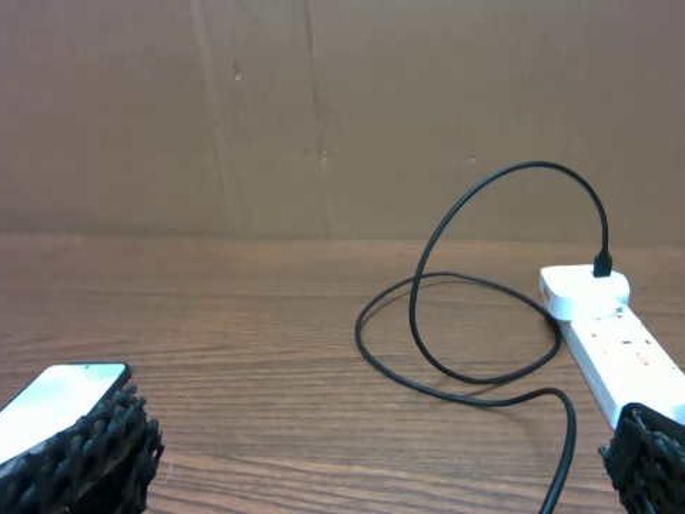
Is the phone located at the right of the gripper, in this picture? Answer: No.
How far must I push the gripper forward so the fingertips line up with the phone? Tell me briefly. Answer: I'd say 21.5 cm.
